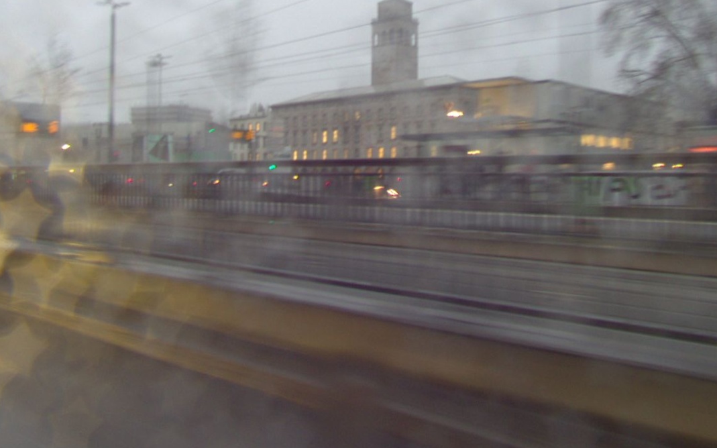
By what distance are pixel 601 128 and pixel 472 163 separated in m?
30.1

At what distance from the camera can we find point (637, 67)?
181 feet

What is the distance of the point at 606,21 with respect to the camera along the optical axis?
5291 centimetres

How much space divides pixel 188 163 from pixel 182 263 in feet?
205

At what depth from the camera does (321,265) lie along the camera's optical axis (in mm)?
12686

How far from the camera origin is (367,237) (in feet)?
39.3

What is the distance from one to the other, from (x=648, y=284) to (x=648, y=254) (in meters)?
0.37

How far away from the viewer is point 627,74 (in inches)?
2149

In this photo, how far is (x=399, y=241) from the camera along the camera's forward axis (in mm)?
11548

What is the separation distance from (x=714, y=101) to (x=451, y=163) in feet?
92.6

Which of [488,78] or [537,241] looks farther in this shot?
[488,78]

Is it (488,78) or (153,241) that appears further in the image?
(488,78)

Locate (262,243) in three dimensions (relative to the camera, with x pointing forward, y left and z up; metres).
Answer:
(13.70, 1.97, -0.39)

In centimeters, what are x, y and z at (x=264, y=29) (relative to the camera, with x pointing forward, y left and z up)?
(1556, 224, 451)

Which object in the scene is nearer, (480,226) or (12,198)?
(12,198)

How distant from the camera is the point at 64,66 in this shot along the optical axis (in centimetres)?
2249

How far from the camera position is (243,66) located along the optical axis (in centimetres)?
1623

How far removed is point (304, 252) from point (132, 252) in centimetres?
626

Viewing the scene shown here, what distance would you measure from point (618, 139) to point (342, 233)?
5011 centimetres

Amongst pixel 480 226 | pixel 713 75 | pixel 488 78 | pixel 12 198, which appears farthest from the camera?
pixel 713 75

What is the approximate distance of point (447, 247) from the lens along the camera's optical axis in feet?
35.9

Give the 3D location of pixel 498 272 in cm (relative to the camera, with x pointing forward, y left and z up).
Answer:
(1032, -208, -69)

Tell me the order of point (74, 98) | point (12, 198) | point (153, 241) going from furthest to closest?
point (74, 98), point (153, 241), point (12, 198)
